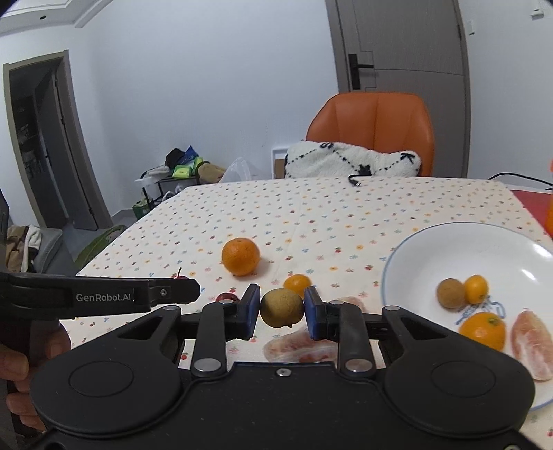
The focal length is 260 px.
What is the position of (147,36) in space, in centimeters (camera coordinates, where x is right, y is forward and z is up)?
(-110.2, 142.5, 154.2)

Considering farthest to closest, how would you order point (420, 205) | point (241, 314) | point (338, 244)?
point (420, 205) > point (338, 244) > point (241, 314)

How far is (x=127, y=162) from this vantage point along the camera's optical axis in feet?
6.876

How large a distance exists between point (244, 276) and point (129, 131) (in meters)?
2.325

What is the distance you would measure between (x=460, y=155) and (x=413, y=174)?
111.3 cm

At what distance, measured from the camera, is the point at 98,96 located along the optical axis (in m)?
1.780

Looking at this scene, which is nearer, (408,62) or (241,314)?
(241,314)

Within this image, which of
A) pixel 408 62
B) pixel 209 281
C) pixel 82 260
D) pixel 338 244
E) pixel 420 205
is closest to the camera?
pixel 209 281

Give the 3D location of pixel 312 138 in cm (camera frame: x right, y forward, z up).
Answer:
(10.2, 90.1, 32.8)

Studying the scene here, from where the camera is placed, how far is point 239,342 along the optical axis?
198 mm

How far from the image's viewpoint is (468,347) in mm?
54

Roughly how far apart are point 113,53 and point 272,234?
98.36 inches

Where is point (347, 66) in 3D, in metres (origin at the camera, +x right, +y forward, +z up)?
(0.388, 1.326, 0.992)

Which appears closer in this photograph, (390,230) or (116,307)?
(116,307)

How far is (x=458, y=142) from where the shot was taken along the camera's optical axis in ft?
4.445

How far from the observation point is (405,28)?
108.5cm

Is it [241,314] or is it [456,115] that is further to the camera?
[456,115]

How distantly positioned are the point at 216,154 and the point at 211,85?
532 mm

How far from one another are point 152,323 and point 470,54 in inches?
72.92

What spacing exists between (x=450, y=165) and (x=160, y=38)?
2.335 metres

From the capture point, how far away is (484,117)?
105.3cm

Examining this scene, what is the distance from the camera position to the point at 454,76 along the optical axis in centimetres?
114.3

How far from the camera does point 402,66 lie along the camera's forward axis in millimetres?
1229
